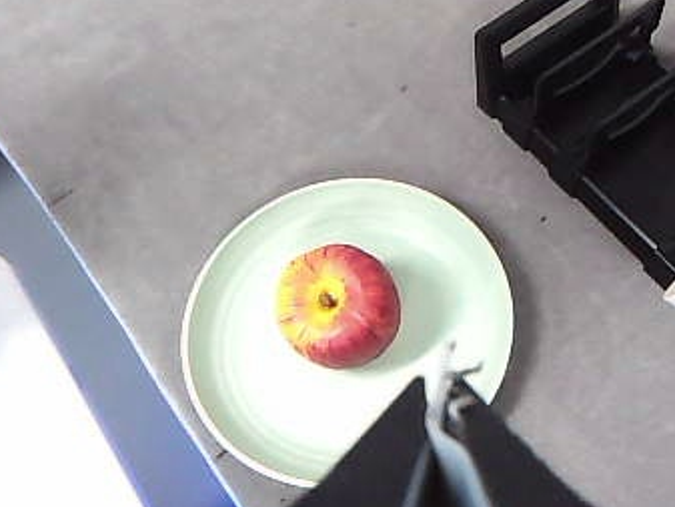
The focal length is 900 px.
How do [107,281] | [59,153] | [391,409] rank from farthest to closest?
[59,153], [107,281], [391,409]

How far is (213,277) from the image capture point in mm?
575

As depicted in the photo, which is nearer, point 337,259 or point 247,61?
point 337,259

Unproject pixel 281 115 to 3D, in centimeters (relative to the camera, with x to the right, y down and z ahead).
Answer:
(-4.0, -9.9, 64.9)

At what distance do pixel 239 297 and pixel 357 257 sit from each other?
0.312 ft

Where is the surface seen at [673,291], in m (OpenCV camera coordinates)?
(0.181, 0.021, 0.473)

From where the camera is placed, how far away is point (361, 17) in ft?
2.225

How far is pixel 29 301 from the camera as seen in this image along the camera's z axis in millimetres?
610

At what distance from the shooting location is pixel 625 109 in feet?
1.760

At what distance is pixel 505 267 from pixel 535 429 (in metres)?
0.106

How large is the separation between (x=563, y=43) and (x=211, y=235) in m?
0.270

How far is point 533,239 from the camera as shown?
22.70 inches

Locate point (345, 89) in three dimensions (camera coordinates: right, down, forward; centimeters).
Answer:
(0.6, -11.9, 65.1)

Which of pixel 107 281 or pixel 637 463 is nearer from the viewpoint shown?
pixel 637 463

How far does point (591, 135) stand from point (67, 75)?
0.391 metres

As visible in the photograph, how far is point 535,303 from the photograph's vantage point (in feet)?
1.827

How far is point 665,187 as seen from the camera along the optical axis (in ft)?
1.871

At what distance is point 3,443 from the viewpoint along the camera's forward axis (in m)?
0.568

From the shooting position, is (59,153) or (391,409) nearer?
(391,409)

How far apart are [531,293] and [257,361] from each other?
0.574 ft

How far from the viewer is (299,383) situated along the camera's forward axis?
55.4cm

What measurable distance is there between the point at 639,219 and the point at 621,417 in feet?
0.426

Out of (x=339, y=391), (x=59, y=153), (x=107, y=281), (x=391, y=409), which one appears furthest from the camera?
(x=59, y=153)
